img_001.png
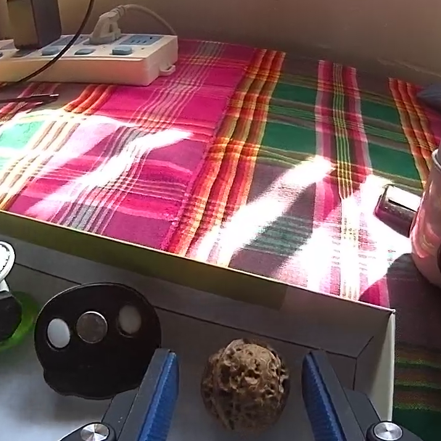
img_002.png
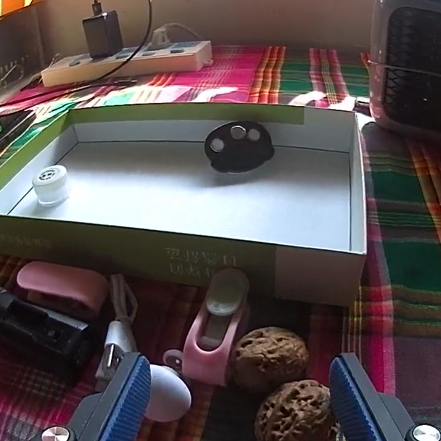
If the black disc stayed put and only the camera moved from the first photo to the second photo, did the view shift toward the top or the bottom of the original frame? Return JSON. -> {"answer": "the bottom"}
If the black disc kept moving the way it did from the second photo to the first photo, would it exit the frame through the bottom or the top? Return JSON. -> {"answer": "the bottom"}
